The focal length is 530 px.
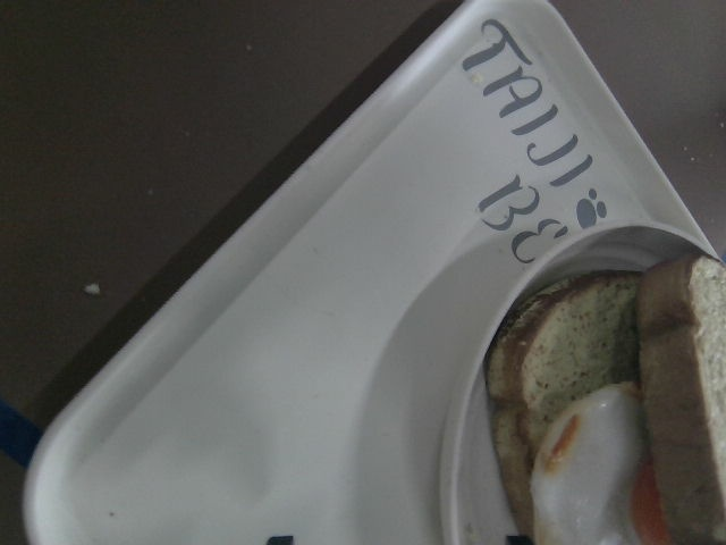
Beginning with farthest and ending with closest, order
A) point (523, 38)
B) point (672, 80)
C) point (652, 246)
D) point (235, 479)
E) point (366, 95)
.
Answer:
point (672, 80)
point (652, 246)
point (523, 38)
point (366, 95)
point (235, 479)

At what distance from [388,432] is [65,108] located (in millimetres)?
147

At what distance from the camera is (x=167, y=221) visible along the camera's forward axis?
0.533 ft

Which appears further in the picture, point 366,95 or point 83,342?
point 366,95

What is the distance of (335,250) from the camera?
0.185 metres

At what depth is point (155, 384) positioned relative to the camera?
0.520ft

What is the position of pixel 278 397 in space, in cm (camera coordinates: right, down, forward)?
(-2.8, 4.0, 17.4)

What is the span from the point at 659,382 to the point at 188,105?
19.4cm

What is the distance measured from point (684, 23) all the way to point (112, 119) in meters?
0.286

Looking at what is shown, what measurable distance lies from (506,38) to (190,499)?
0.211 m

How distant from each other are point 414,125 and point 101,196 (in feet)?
0.368

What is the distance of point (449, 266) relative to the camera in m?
0.206

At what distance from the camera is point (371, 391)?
0.621 feet

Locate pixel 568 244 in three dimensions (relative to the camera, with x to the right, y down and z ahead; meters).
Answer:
(0.087, -0.013, 0.225)

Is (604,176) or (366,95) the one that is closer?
(366,95)

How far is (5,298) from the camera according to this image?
0.472ft

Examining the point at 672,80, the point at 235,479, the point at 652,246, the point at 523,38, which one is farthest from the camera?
the point at 672,80

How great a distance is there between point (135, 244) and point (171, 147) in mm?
32

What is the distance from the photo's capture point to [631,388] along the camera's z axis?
0.205m

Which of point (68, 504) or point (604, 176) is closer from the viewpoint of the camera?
point (68, 504)

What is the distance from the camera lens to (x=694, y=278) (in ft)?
0.646

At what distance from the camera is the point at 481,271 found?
21.2cm

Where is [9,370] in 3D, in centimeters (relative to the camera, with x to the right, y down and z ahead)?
(-9.7, 2.6, 14.3)
